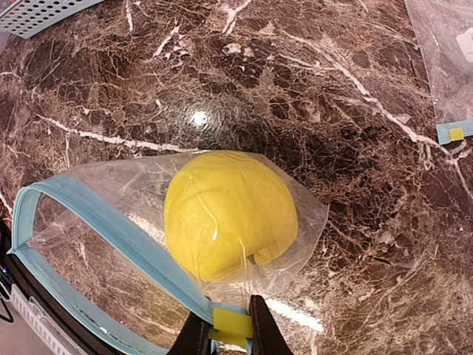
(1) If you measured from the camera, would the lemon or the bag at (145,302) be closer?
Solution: I'd say the lemon.
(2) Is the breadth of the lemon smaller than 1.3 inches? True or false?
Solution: False.
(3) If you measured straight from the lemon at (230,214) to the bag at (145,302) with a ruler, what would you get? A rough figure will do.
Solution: I get 7 inches.
